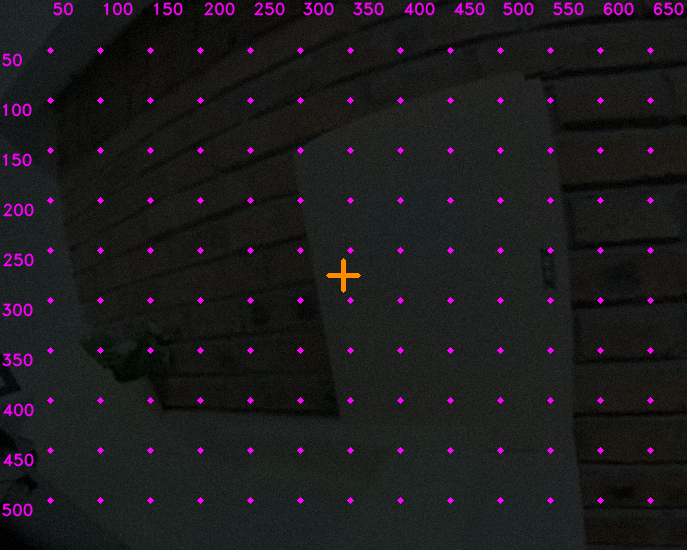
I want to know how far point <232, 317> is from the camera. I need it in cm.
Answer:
56.6
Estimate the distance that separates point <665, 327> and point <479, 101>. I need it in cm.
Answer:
27.8
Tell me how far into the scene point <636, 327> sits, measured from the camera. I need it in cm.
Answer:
33.4
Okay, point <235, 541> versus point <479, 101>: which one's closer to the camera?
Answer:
point <235, 541>
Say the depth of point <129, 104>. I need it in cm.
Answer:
65.6
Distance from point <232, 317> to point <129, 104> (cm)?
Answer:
44.4
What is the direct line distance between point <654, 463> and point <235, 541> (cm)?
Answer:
43.2
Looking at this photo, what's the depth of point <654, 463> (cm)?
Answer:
31.6
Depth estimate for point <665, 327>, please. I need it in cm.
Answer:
32.0
